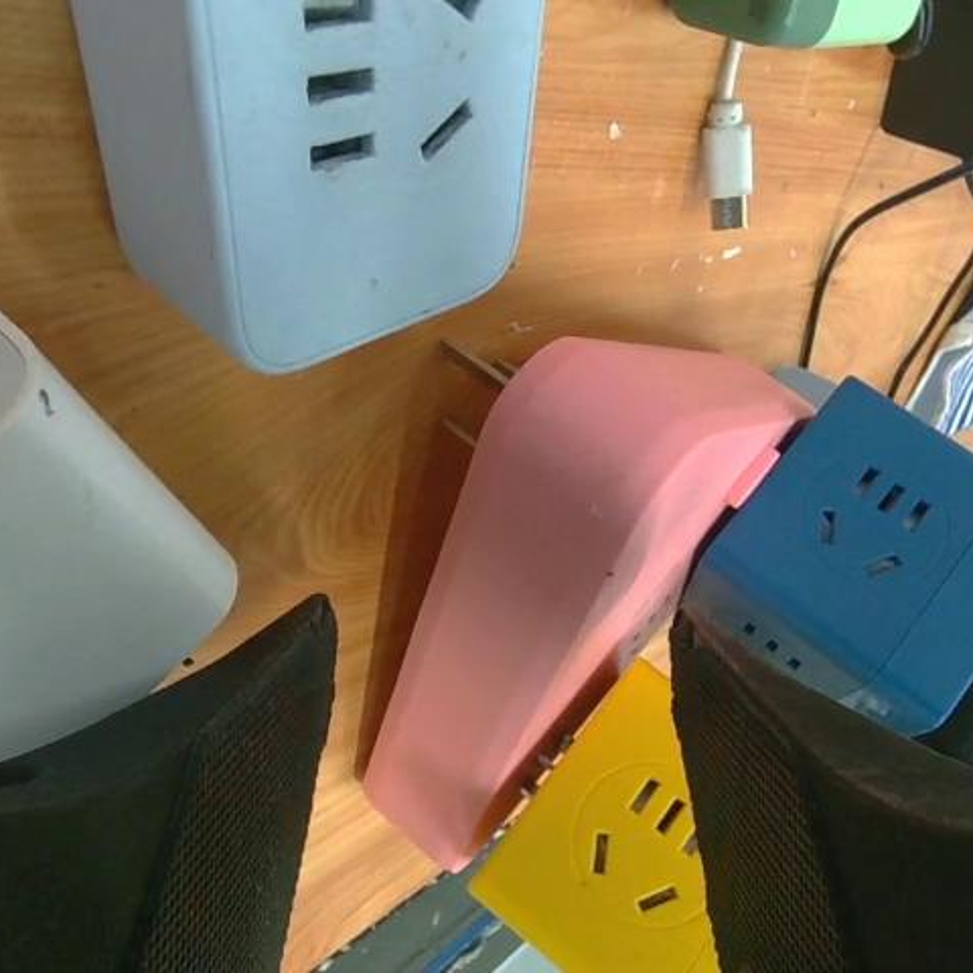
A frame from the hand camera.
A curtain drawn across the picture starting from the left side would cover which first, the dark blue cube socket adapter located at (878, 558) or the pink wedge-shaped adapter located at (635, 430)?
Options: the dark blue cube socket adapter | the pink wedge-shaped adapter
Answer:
the pink wedge-shaped adapter
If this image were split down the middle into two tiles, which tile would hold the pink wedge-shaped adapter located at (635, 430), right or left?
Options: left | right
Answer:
right
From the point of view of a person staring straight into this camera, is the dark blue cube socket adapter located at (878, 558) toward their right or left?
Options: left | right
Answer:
left
